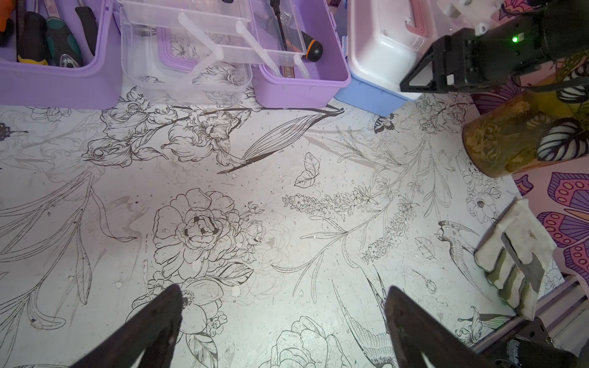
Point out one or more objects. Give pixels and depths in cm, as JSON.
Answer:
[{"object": "pale glove", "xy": [516, 255], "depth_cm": 44.2}]

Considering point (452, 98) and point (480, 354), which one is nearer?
point (480, 354)

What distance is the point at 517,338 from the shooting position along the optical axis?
14.35 inches

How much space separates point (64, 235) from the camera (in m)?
0.23

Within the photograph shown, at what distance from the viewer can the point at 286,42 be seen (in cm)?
31.0

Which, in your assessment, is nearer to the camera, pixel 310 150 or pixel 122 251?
pixel 122 251

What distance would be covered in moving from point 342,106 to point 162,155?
13.08 inches

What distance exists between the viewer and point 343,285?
0.31 metres

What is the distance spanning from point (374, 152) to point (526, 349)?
0.40 metres

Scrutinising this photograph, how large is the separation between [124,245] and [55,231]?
0.07 m

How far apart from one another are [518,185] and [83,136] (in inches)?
36.03

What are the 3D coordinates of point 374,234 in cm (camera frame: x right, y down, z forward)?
(15.1, 8.5, 35.1)

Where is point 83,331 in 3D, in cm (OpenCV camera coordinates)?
(-20.4, 14.4, 20.8)

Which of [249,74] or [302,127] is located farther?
[302,127]

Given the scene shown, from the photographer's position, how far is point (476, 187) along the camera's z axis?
0.48 metres

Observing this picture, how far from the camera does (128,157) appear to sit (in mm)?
271

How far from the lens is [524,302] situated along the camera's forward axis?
0.40m

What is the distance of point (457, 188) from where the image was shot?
455mm
